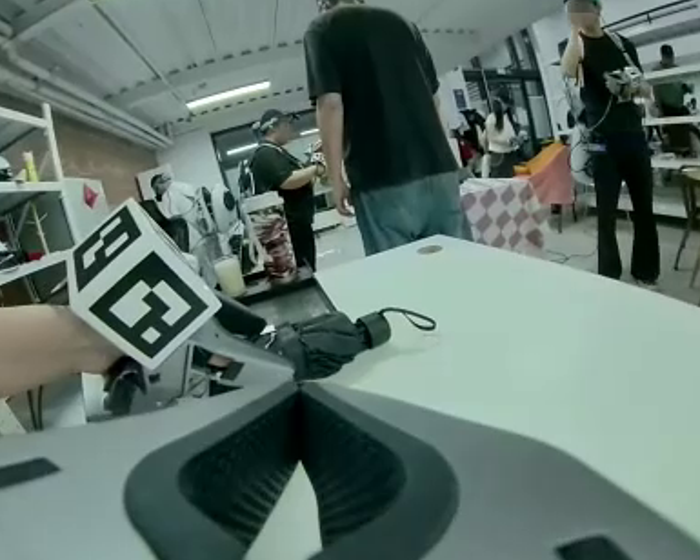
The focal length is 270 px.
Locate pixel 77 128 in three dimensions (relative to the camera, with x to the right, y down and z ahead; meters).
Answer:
(-3.081, -1.705, 1.927)

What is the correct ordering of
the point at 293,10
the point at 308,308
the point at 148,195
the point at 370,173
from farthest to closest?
the point at 148,195
the point at 293,10
the point at 370,173
the point at 308,308

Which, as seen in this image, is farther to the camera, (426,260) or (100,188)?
(100,188)

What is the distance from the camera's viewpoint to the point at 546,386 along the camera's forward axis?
226mm

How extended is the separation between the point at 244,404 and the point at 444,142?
964 millimetres

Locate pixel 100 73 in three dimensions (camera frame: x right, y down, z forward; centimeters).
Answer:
(-260.8, -219.5, 171.7)

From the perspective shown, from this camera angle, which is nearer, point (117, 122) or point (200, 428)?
point (200, 428)

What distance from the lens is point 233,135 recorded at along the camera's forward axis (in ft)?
12.550

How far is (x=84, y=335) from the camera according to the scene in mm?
144

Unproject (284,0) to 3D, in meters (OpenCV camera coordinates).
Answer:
(-0.540, -2.716, 1.851)

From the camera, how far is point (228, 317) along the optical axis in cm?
27.5

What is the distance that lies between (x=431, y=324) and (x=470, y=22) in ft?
16.050

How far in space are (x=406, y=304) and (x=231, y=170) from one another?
4384mm

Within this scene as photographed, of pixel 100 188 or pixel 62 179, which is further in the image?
pixel 100 188

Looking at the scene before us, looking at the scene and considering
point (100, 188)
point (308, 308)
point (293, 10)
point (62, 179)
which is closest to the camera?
point (308, 308)

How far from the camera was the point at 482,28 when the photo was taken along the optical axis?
10.363ft

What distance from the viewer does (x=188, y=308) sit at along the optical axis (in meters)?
0.145

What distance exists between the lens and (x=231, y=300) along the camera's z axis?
11.01 inches

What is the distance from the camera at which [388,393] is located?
0.269m

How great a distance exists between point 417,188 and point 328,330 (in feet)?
2.224

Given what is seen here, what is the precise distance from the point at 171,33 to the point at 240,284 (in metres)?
3.048

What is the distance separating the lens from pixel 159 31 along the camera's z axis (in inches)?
62.85

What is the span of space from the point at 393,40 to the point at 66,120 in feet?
11.503
